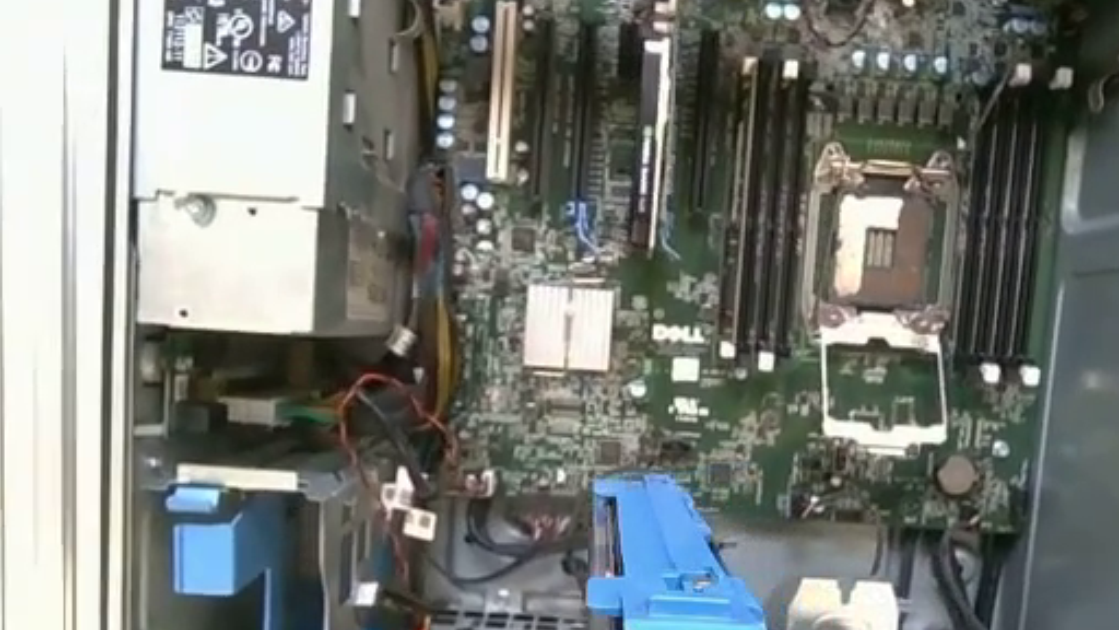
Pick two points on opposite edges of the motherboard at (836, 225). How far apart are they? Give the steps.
True size ≈ 30.6 cm
Edge pixels: (457, 211), (1051, 233)
Size in pixels = √((1051 - 457)² + (233 - 211)²) = 594 px
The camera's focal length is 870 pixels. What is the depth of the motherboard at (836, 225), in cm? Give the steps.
Depth = focal length × true size / size in pixels = 870 × 30.6 / 594 = 44.8 cm
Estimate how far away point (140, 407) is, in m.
0.317
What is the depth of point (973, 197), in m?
0.442
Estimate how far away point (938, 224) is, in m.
0.443
